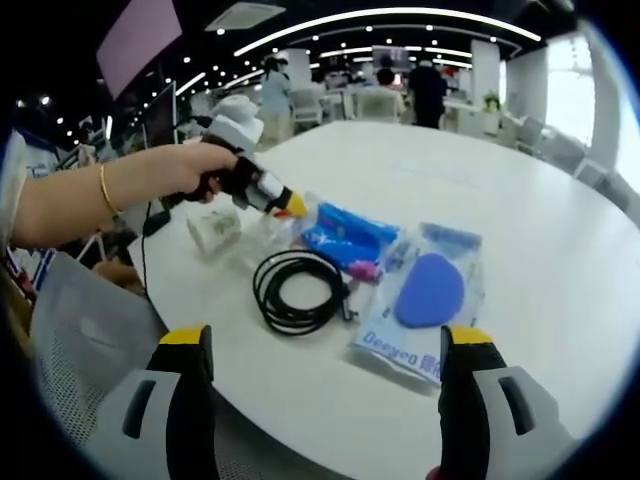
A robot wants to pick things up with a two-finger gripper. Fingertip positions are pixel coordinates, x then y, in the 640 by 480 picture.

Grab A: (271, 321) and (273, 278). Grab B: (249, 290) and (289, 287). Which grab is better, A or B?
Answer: B

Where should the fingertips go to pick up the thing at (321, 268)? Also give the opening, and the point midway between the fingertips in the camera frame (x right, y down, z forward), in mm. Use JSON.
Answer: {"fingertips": [[252, 305], [291, 293]], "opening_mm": 50, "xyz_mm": [-63, 76, 240]}

